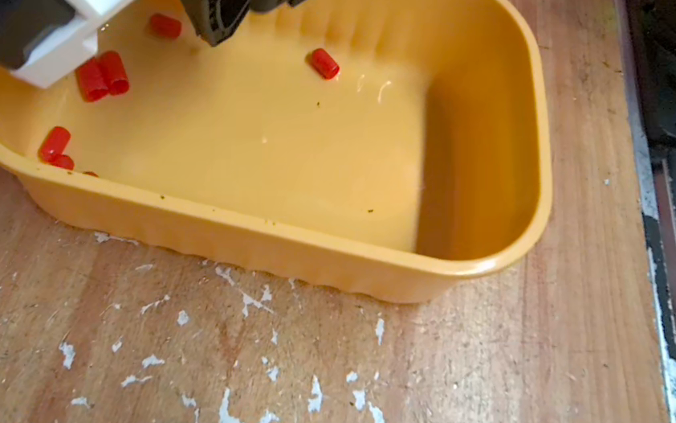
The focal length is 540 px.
**How much greater is the camera distance to the spot at (351, 32) than to the spot at (103, 390)?**
Estimated 4.0 in.

**How much greater is the camera distance to the spot at (448, 52) than to the spot at (287, 302)?**
Estimated 2.5 in.

**How much greater is the camera distance to the spot at (600, 79) than to the spot at (439, 345)?**
Estimated 4.5 in.

**From the camera, how far is the spot at (249, 124)?**
The camera is 11.5 in from the spot at (249, 124).

**What's the length of the vector from the spot at (287, 302) to the spot at (351, 32)?**
Approximately 6.1 in.

**Work out how far the spot at (439, 345) is from the spot at (448, 52).**
It comes to 6.0 in.

**The spot at (600, 79) to the spot at (103, 390), how far?**
Roughly 13.5 in in a straight line.

